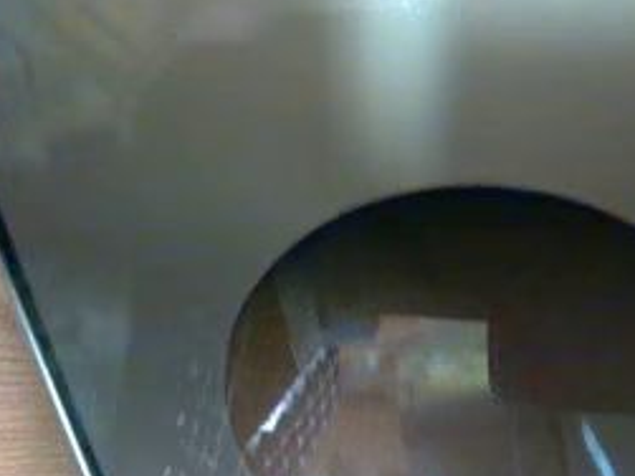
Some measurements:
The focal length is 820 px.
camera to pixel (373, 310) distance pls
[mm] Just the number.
74
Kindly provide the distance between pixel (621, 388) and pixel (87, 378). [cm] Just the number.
4.9
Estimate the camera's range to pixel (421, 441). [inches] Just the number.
3.0
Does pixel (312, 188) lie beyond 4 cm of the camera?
yes
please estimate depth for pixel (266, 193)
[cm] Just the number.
7.3
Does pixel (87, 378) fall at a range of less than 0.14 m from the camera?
yes
